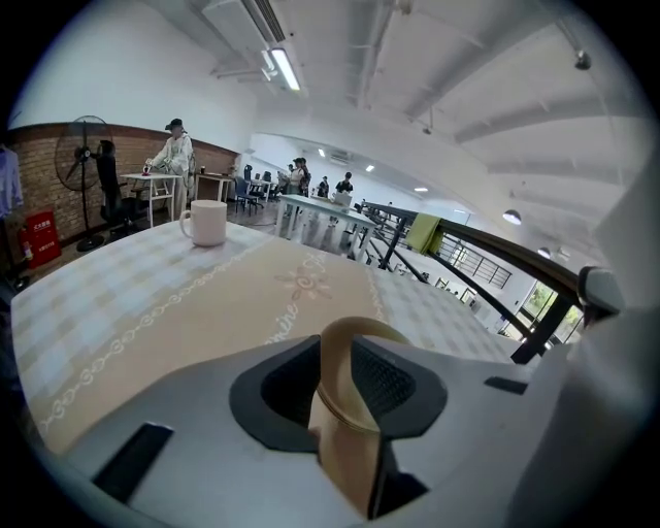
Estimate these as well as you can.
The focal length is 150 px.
What's the distance from my viewpoint to point (317, 221), in m? Tell me briefly.
Close to 4.70 meters.
What's the distance from my viewpoint to point (303, 276), in m? Tell me briefly.
Close to 0.32 meters.
What's the distance from my viewpoint to point (371, 124), in m? Tell me briefly.
Close to 3.05 meters.
What's the distance from my viewpoint to point (220, 144), in m? Tell me briefly.
Close to 2.51 meters.
What's the distance from my viewpoint to point (227, 337), in m? Tell me briefly.
Close to 0.15 meters.
